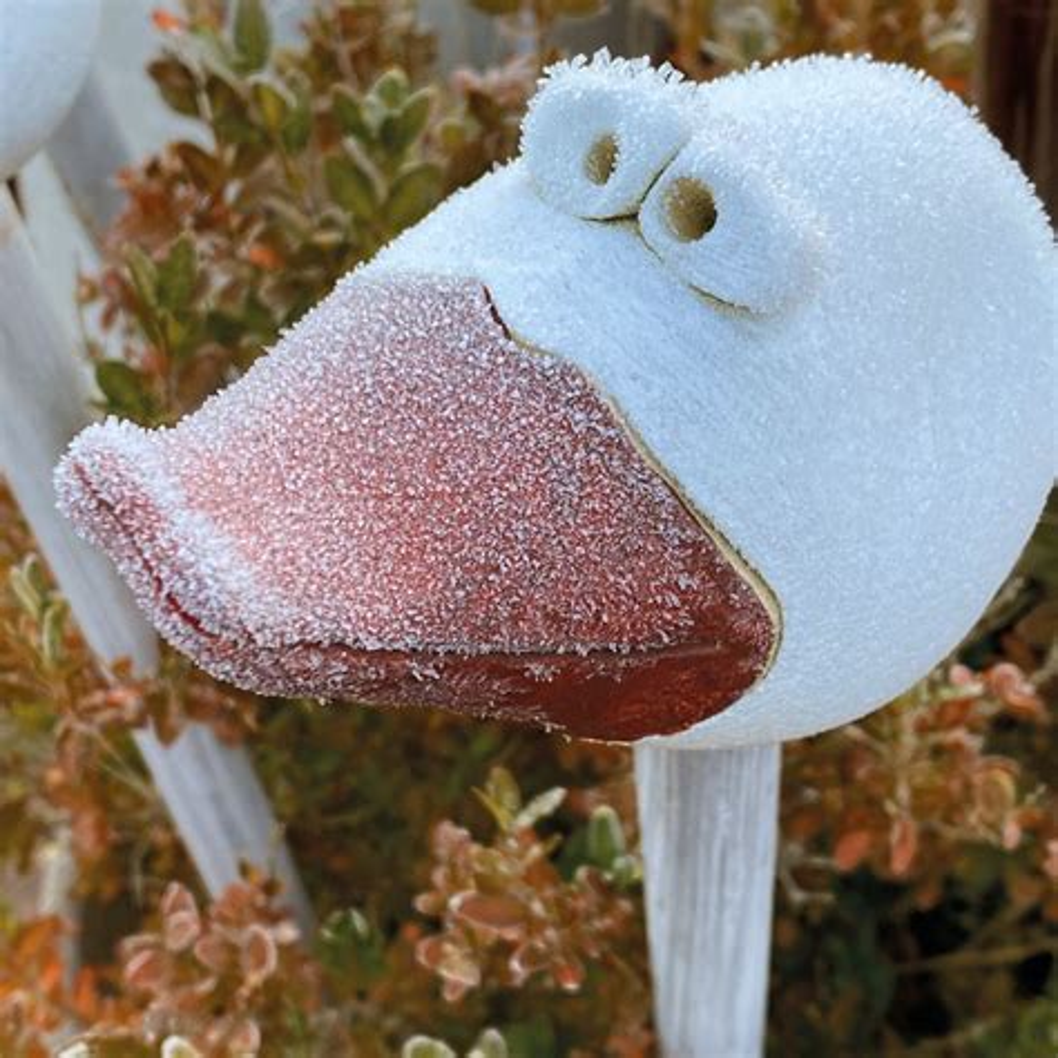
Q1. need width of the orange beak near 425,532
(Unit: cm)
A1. 6.3

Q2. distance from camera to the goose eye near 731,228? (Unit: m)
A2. 0.292

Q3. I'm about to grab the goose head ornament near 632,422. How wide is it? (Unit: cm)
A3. 10.0

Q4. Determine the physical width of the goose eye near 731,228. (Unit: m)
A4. 0.018

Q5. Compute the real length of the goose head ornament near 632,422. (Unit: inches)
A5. 5.7

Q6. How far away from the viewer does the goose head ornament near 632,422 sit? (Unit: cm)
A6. 30.9

